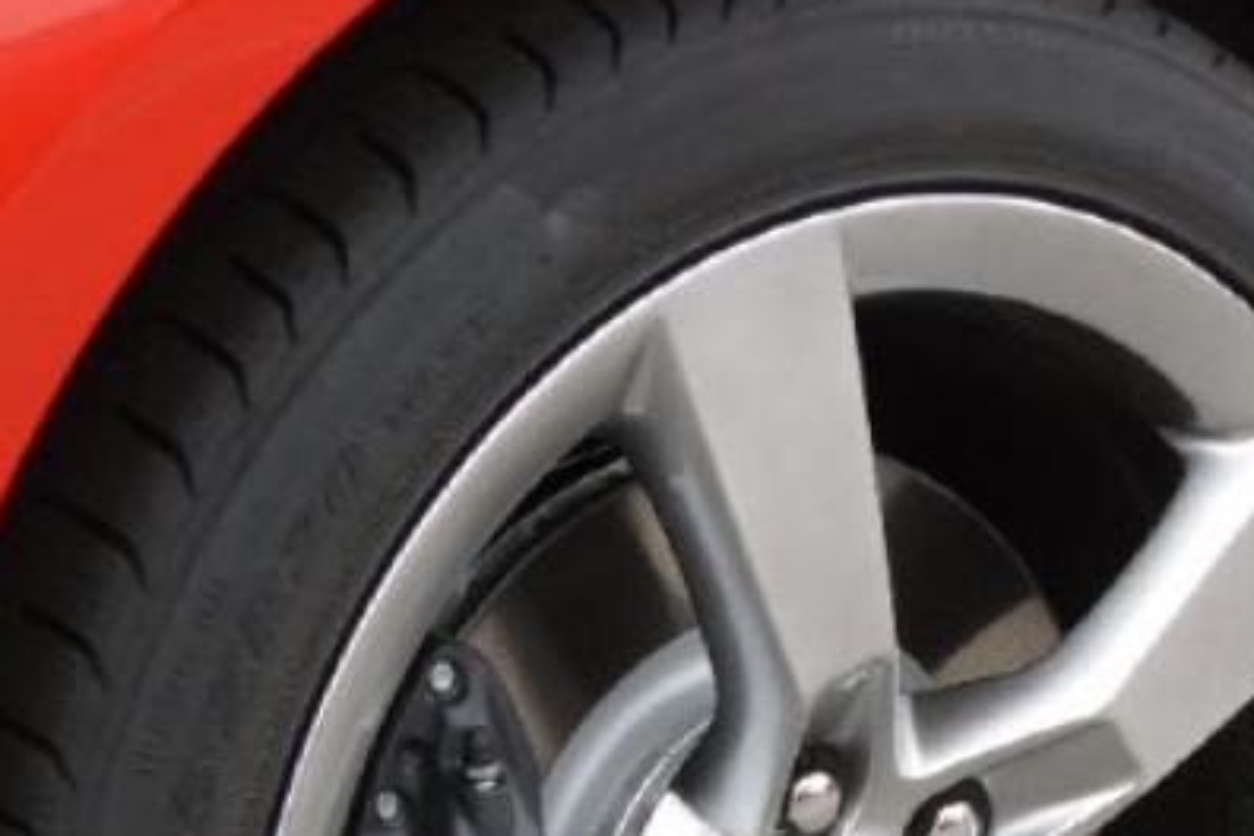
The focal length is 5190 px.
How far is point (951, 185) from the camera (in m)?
1.807
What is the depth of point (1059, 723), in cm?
193.6
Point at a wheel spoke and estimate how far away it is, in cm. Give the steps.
Pixel: (767, 498)
Endpoints: (755, 245), (767, 809)
Span in the image = sqrt((767 - 755)^2 + (809 - 245)^2) = 564 px
Real span ≈ 19.6 cm
Distance from the camera = focal length * real span / span in the image = 5190 * 19.6 / 564 = 180.4 cm
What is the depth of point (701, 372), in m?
1.766
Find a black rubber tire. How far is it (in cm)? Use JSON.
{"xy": [210, 704], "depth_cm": 168.1}
